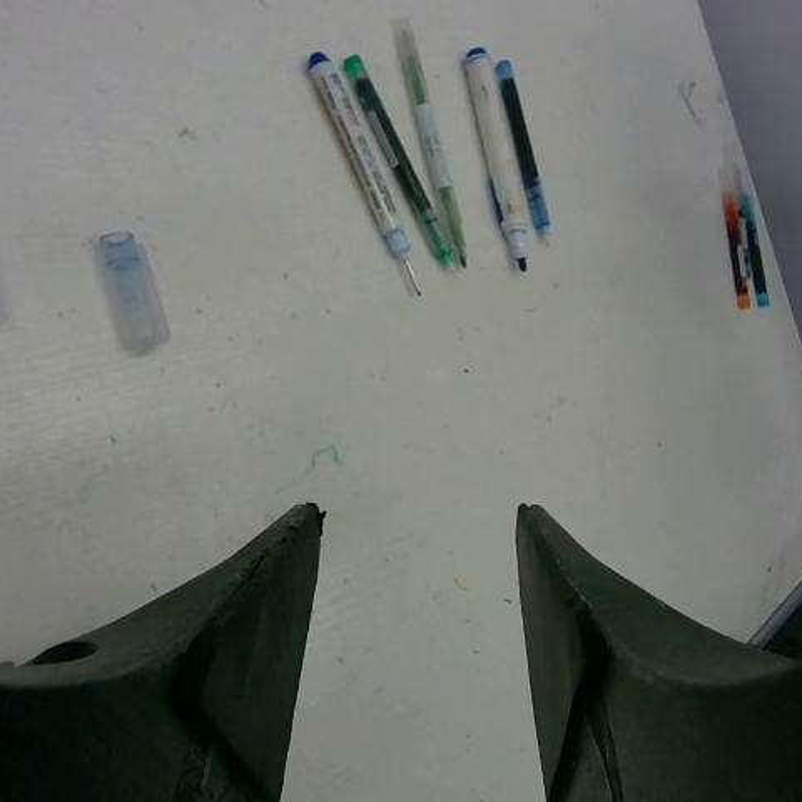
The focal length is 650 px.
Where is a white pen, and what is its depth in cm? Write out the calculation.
Pixel: (510, 201)
Edge pixels: (476, 47), (525, 271)
Size in pixels = √((525 - 476)² + (271 - 47)²) = 229 px
Actual size ≈ 13.8 cm
Depth = focal length × actual size / size in pixels = 650 × 13.8 / 229 = 39.2 cm
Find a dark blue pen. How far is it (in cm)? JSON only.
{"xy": [525, 154], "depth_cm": 40.7}
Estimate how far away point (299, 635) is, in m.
0.125
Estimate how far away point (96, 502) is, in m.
0.221
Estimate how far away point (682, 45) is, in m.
0.610
